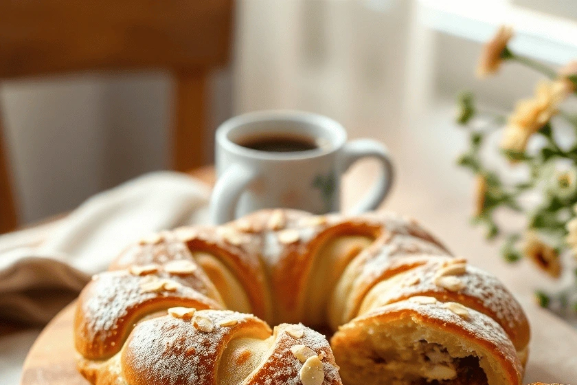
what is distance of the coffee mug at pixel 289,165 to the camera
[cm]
about 85.6 centimetres
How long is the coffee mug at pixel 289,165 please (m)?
about 0.117 metres
